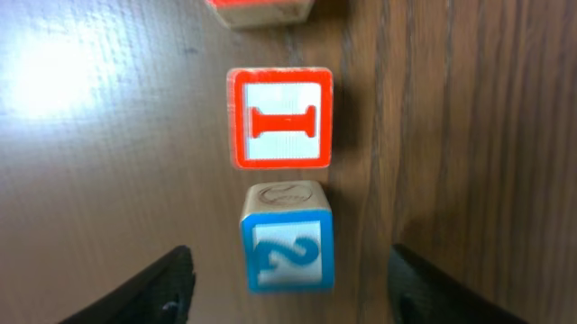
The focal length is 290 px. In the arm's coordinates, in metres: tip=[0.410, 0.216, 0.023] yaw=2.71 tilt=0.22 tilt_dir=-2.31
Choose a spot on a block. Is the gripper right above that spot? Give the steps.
Block: at (287, 215)
Spot straight below the gripper: (284, 263)
Gap right in the picture ≈ 0.000 m
Gap up in the picture ≈ 0.017 m
Picture right, in the arm's axes = (cos(yaw), sin(yaw)) = (cos(2.71), sin(2.71)) = (-0.908, 0.418)
Picture up, in the arm's axes = (-sin(yaw), cos(yaw)) = (-0.418, -0.908)
Move = gap right × picture right + gap up × picture up = 0.000 × (-0.908, 0.418) + 0.017 × (-0.418, -0.908) = (-0.007, -0.015) m
Goal = tip + move = (0.410, 0.216) + (-0.007, -0.015) = (0.403, 0.201) m
Length of the move = √((-0.007)² + (-0.015)²) = 0.017 m
Lined up (within 0.02 m)? 0.017 < 0.02, so yes
